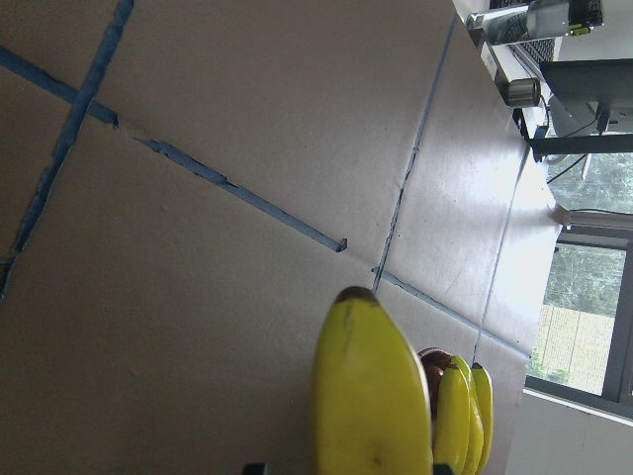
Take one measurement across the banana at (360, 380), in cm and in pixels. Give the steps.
Physical size ~ 3.2 cm
Endpoints: (313, 380), (425, 380)
Apparent size = 425 - 313 = 112 px
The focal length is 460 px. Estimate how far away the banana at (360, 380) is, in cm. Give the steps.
Distance = focal length * physical size / apparent size = 460 * 3.2 / 112 = 13.1 cm
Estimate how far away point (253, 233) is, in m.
0.418
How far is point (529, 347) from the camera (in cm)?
116.4
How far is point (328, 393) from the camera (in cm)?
12.5
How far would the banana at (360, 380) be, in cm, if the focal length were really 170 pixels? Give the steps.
Distance = focal length * physical size / apparent size = 170 * 3.2 / 112 = 4.9 cm
